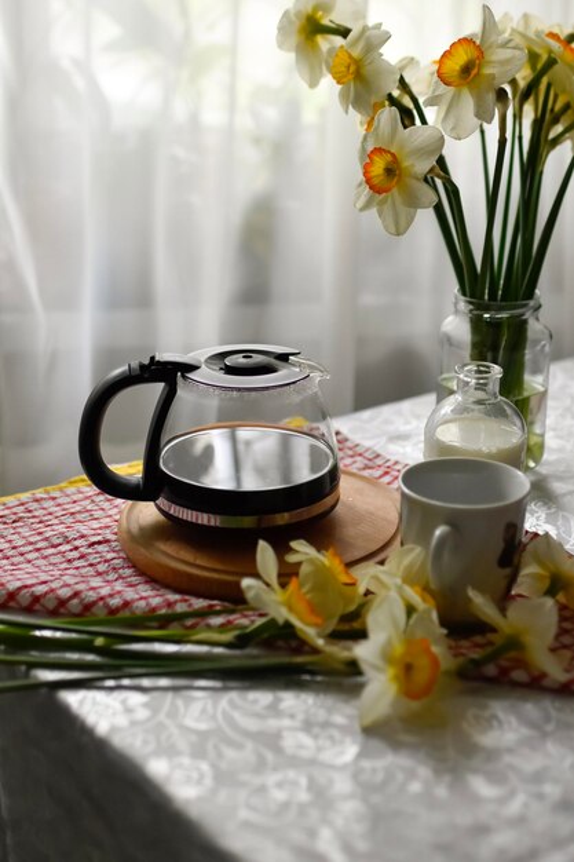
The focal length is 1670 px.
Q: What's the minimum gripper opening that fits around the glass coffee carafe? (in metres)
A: 0.14
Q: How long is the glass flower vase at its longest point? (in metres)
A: 0.16
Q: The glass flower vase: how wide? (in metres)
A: 0.11
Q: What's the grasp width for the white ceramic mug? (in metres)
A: 0.09
